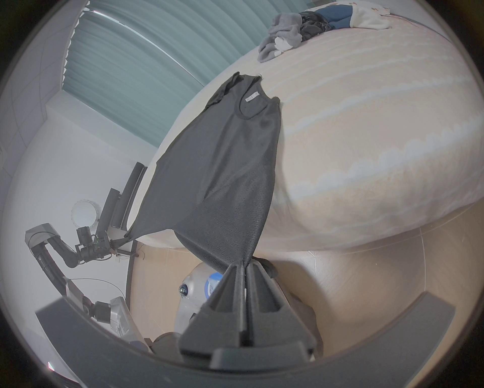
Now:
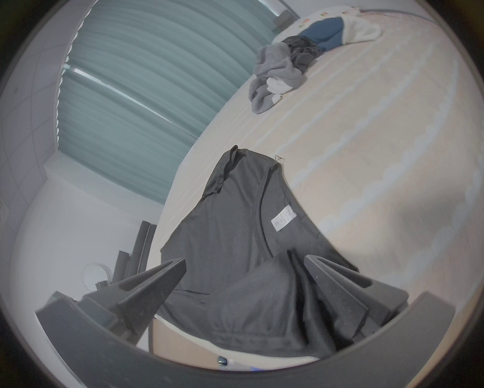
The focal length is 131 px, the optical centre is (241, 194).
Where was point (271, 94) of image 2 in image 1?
[276, 50]
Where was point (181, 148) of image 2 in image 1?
[187, 94]
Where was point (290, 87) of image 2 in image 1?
[291, 46]
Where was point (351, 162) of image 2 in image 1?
[301, 80]
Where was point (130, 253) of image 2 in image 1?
[121, 191]
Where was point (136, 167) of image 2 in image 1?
[139, 108]
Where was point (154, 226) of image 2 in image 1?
[146, 168]
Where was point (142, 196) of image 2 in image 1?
[140, 138]
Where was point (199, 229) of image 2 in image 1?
[192, 137]
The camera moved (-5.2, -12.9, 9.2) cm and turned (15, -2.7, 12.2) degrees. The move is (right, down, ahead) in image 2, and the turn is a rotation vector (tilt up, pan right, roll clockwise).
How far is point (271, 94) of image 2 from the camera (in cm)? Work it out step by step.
Match in image 1: (276, 50)
Lens distortion: too large to triangulate
Depth by eye ≈ 33.6 cm
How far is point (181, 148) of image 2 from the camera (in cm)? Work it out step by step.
Match in image 1: (187, 94)
Lens distortion: too large to triangulate
Depth by eye ≈ 165.0 cm
